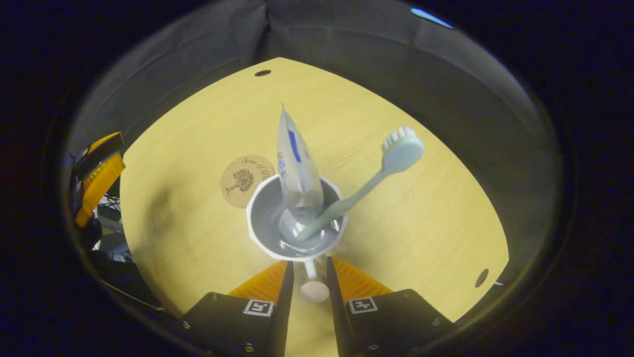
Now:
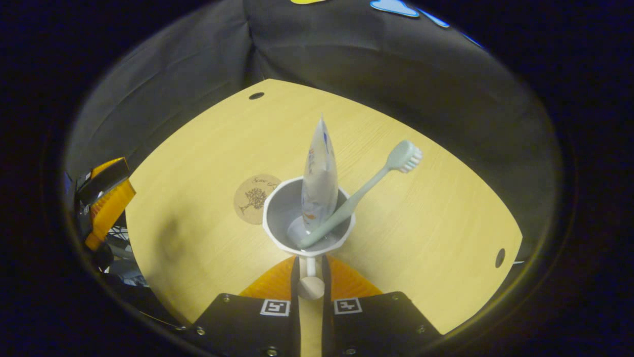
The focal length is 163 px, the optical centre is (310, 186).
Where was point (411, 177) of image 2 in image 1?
[409, 180]
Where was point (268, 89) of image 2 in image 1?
[277, 67]
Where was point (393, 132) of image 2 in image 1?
[400, 126]
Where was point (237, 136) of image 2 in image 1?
[236, 113]
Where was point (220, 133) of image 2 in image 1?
[220, 109]
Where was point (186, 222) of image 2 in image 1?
[176, 195]
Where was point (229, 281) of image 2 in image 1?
[211, 261]
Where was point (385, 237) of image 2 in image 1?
[372, 237]
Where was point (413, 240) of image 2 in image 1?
[400, 244]
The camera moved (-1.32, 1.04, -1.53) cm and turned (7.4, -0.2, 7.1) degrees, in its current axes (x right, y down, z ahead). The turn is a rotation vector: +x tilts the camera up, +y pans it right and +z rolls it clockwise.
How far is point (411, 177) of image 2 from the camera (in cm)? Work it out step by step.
In image 1: (409, 180)
Lens distortion: too large to triangulate
Estimated depth ≈ 26.0 cm
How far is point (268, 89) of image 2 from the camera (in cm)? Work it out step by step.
In image 1: (277, 67)
Lens distortion: too large to triangulate
Estimated depth ≈ 47.4 cm
